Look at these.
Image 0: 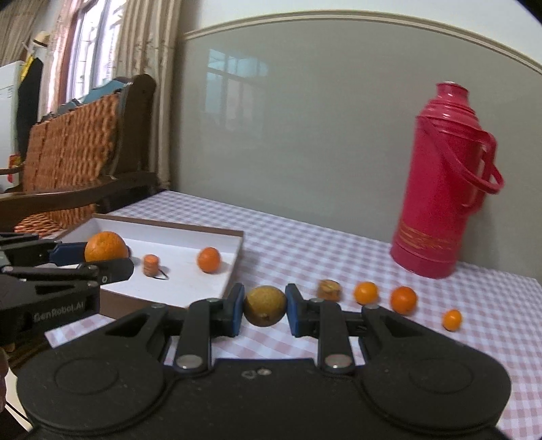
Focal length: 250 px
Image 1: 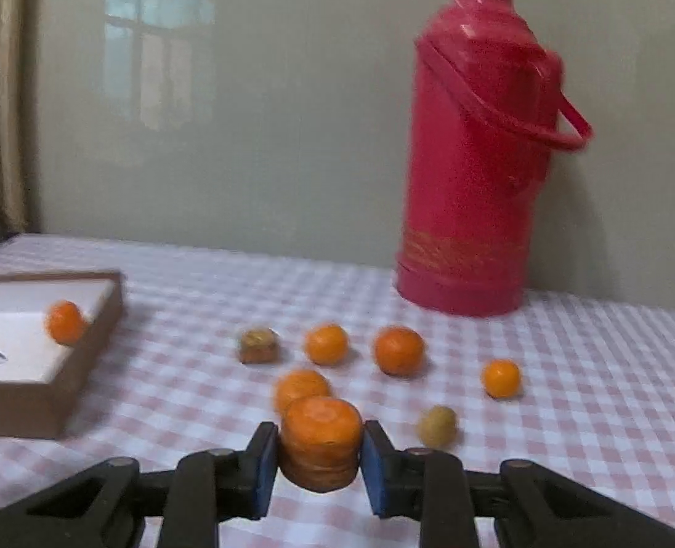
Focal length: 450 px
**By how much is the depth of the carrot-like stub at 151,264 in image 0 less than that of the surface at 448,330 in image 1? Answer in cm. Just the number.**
9

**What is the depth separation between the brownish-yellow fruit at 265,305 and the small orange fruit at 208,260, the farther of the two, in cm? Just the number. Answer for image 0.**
24

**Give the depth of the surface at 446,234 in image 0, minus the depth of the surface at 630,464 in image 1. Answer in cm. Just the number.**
12

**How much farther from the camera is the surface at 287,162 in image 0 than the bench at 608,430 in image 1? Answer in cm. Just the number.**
34

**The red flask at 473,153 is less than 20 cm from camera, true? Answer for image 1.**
no

